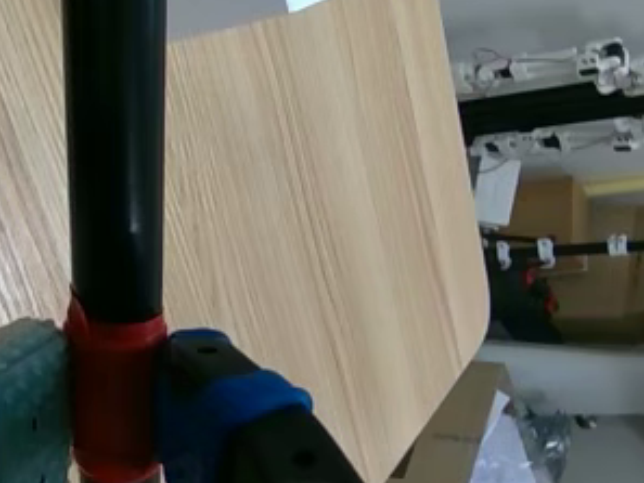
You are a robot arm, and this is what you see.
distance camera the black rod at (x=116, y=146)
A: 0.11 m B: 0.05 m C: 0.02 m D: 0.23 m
A: 0.11 m
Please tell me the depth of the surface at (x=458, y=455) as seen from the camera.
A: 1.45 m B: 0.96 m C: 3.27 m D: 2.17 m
D: 2.17 m
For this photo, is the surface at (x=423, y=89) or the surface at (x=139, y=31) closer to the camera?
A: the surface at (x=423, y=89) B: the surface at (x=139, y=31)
B: the surface at (x=139, y=31)
